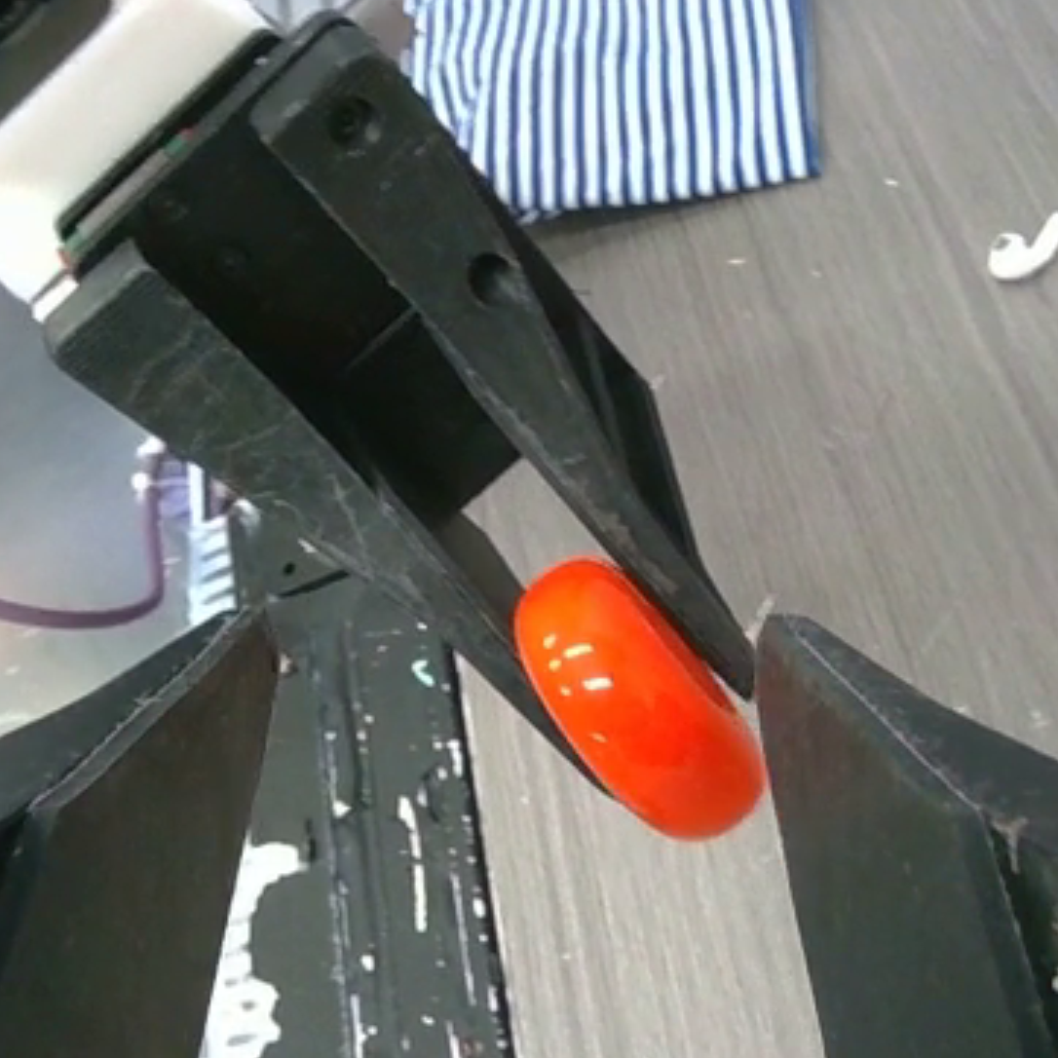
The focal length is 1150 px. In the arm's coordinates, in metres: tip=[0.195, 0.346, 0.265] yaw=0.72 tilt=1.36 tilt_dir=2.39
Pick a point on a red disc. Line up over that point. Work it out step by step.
Red disc: pixel (623, 688)
Where the gripper would land: (575, 680)
Offset right in the image ~ 0.007 m
Offset up in the image ~ -0.002 m
Image right, in the arm's axes = (cos(yaw), sin(yaw)) = (cos(0.72), sin(0.72)) = (0.752, 0.659)
Image up, in the arm's axes = (-sin(yaw), cos(yaw)) = (-0.659, 0.752)
Move = offset right * image right + offset up * image up = 0.007 * (0.752, 0.659) + (-0.002) * (-0.659, 0.752) = (0.007, 0.003) m
New position = tip + move = (0.195, 0.346) + (0.007, 0.003) = (0.202, 0.349) m
Distance to move = sqrt(0.007**2 + 0.003**2) = 0.008 m
Lined up before moving (within 0.02 m)? 0.008 < 0.02, so yes
